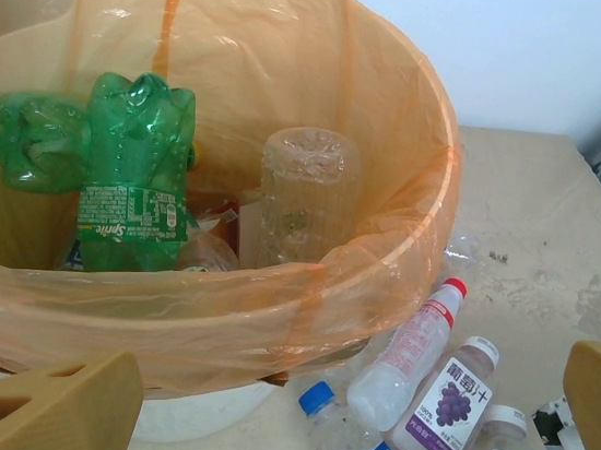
Find the offset of the grape bottle near (x=450, y=402) from the fingertip point, expressed in the gripper frame. Round it.

0.10 m right, 0.27 m down, 0.21 m forward.

Along the approach axis, how far is the green bottle near (x=137, y=168) ahead of the jaws? Round it.

0.15 m.

lateral delta fingertips to the green bottle near (x=137, y=168)
Round it.

0.12 m left.

